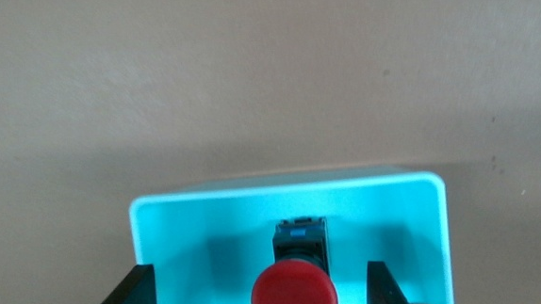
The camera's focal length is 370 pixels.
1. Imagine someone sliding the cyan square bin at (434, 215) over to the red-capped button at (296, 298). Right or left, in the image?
left
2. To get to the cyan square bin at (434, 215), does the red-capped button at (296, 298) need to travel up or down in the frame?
up
